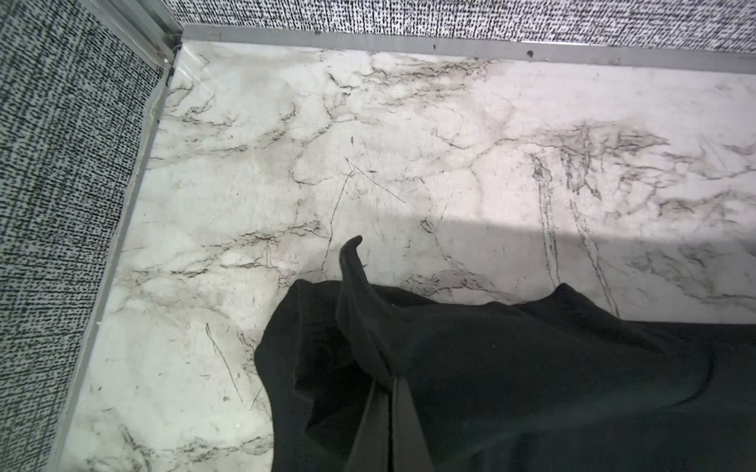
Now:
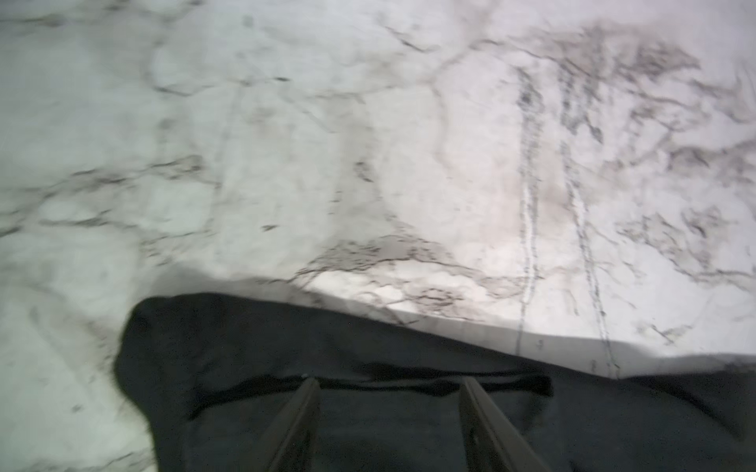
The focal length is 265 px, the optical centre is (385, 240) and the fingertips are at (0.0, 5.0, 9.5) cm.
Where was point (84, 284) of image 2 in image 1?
[240, 307]
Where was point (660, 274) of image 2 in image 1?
[671, 298]
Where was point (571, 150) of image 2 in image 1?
[577, 206]
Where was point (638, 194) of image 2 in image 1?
[638, 235]
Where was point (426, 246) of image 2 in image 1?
[474, 277]
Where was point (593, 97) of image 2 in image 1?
[589, 169]
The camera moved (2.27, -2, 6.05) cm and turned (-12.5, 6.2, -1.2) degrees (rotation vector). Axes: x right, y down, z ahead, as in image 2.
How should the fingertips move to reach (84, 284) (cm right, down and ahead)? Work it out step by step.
Match in image 1: (240, 307)
Lens distortion: small
Corrected for the turn = (240, 307) rotated by (12.5, -6.2, 1.2) degrees = (205, 247)
Shift in x = 205 - 84 = 121 px
Pixels from centre = 205 - 385 = -180 px
Depth = (focal length * move right - pixels from centre * move ahead) / shift = (265 * 2.27 - (-180) * 6.05) / 121 = (601.55 - (-1089)) / 121 = 1690.55 / 121 = 14.0 cm
Right of the camera: about -16.1 cm
Down from the camera: about 2.2 cm
Offset = (right, down, depth) - fingertips = (-16.1, 2.2, 14.0) - (0.0, 5.0, 9.5) = (-16.1, -2.8, 4.5) cm
Between the fingers? no
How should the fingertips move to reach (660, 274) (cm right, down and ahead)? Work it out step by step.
Match in image 1: (671, 298)
Lens distortion: small
Corrected for the turn = (671, 298) rotated by (12.5, -6.2, 1.2) degrees = (609, 241)
Shift in x = 609 - 660 = -51 px
Pixels from centre = 609 - 385 = 224 px
Depth = (focal length * move right - pixels from centre * move ahead) / shift = (265 * 2.27 - 224 * 6.05) / (-51) = (601.55 - 1355.2) / (-51) = -753.65 / (-51) = 14.8 cm
Right of the camera = (x - centre x) * depth / focal length = (660 - 385) * 14.8 / 265 = 15.4 cm
Down from the camera = (y - centre y) * depth / focal length = (274 - 240) * 14.8 / 265 = 1.9 cm
Offset = (right, down, depth) - fingertips = (15.4, 1.9, 14.8) - (0.0, 5.0, 9.5) = (15.4, -3.1, 5.3) cm
Between the fingers? no
